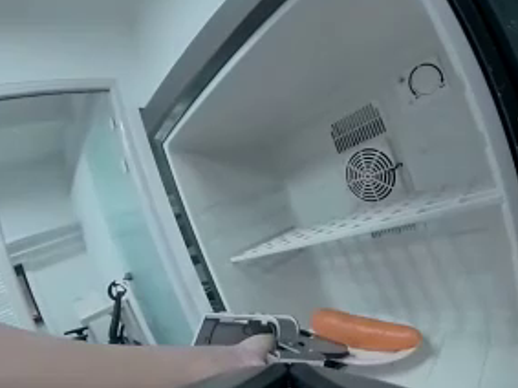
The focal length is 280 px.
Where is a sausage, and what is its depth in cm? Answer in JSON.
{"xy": [354, 330], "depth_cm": 36.6}
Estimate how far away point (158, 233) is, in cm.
168.8
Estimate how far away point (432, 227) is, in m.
0.364
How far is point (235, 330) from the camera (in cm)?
28.3
